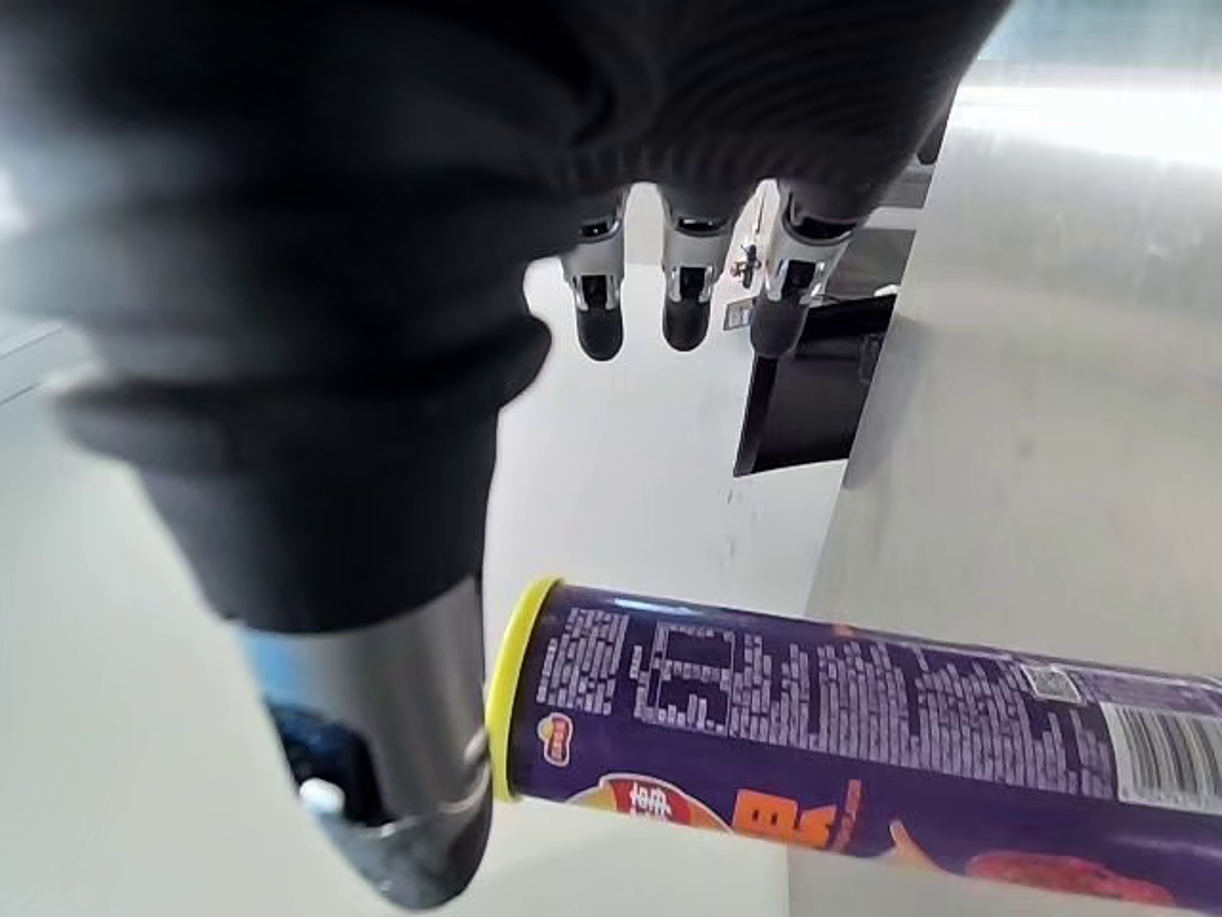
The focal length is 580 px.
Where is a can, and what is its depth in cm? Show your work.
Position in the image: (860, 715)
Endpoints: (849, 855), (881, 635)
Apparent size = sqrt((881 - 849)**2 + (855 - 635)**2) = 222 px
Physical size ~ 4.2 cm
Depth = focal length * physical size / apparent size = 580 * 4.2 / 222 = 11.0 cm
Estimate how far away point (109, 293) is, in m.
0.04
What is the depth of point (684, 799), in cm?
11.3
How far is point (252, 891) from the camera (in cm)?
61.0
